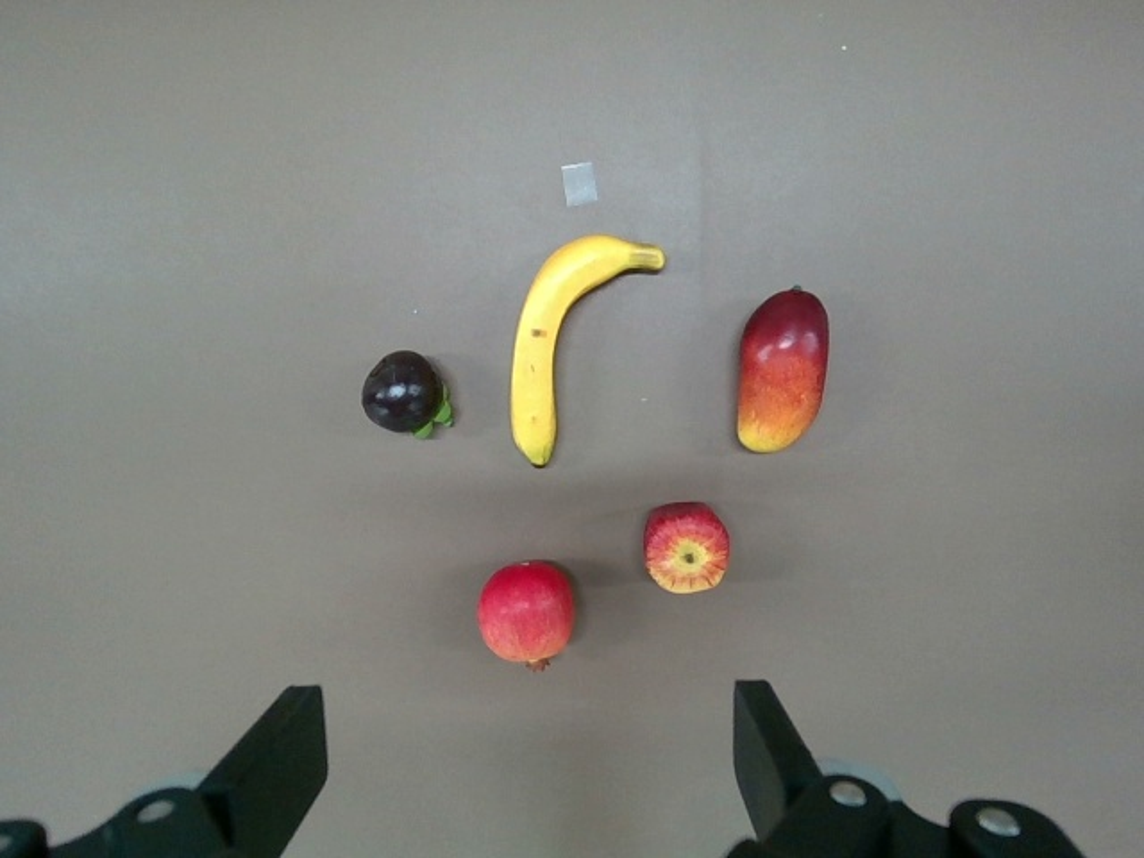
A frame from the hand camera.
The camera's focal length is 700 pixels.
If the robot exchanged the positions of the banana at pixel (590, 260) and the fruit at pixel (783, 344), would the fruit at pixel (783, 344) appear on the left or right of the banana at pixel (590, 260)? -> left
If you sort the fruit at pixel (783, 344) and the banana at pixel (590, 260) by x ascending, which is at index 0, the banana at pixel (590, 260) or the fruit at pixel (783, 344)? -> the banana
